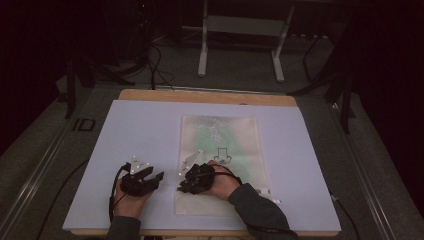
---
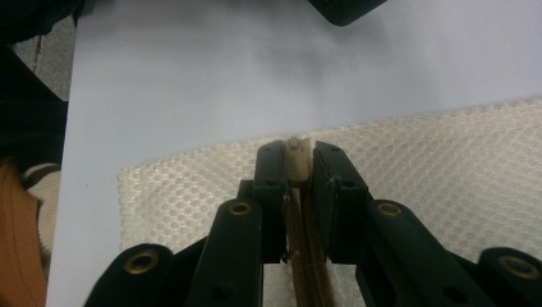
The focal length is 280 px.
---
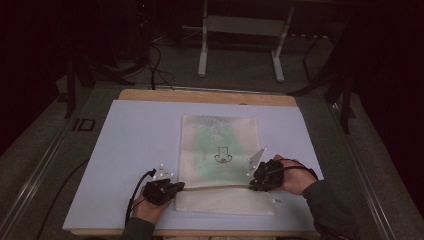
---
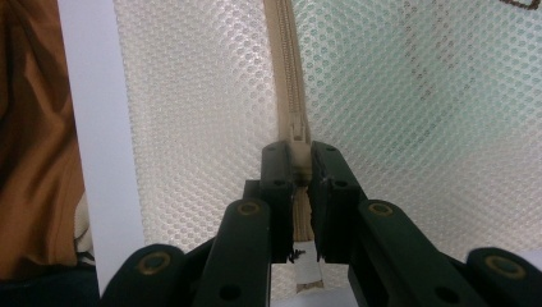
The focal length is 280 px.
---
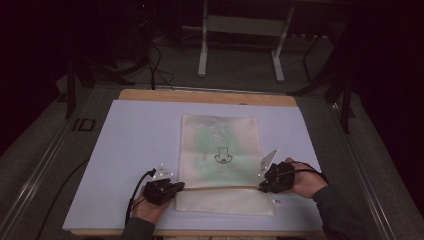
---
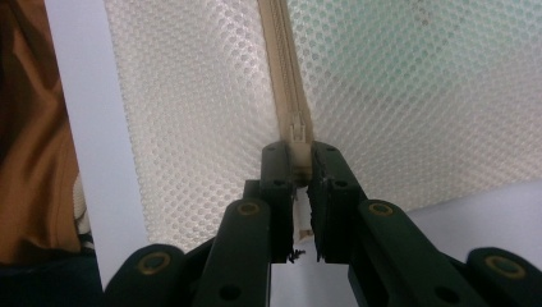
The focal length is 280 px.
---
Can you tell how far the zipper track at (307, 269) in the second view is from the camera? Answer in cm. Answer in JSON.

{"value_cm": 8.4}

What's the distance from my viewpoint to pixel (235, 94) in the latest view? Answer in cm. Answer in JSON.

{"value_cm": 13.9}

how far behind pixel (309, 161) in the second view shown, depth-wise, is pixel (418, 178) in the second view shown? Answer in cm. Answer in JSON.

{"value_cm": 2.5}

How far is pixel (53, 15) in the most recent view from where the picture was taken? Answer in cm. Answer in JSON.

{"value_cm": 15.0}

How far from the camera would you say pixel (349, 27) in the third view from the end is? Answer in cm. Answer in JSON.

{"value_cm": 14.1}

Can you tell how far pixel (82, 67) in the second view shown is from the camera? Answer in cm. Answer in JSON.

{"value_cm": 15.9}

